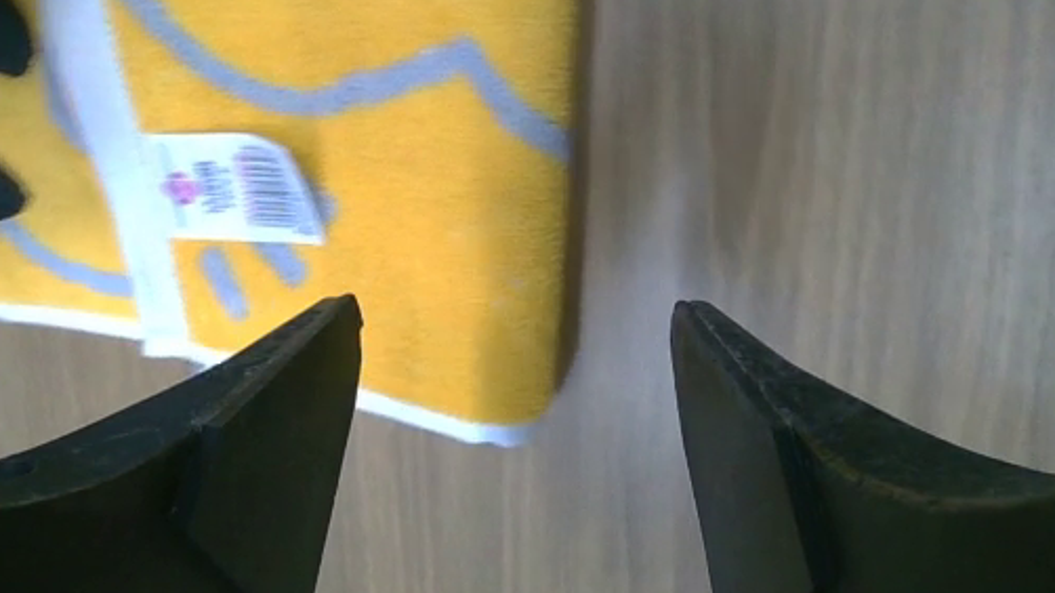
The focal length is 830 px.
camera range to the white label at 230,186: 218 mm
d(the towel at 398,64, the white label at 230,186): 60 mm
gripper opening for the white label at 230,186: 29 mm
